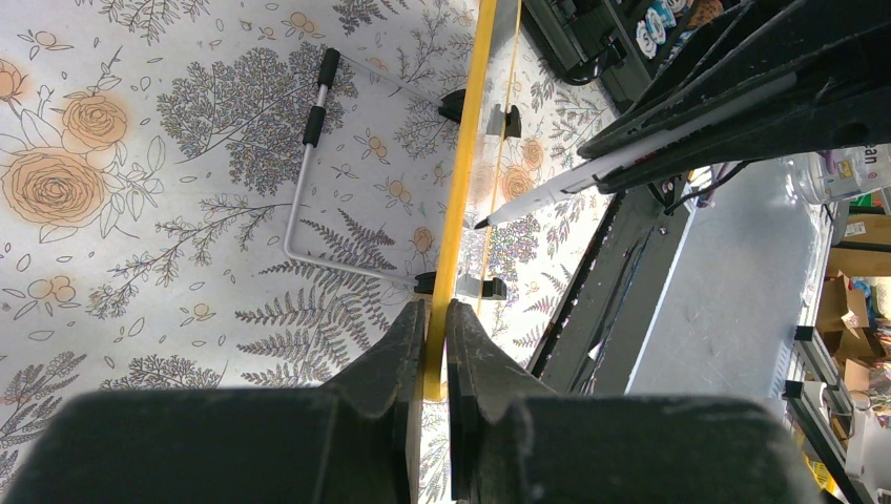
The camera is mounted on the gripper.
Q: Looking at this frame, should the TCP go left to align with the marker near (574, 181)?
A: no
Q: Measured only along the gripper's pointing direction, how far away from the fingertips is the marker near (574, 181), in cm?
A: About 5.7 cm along the axis.
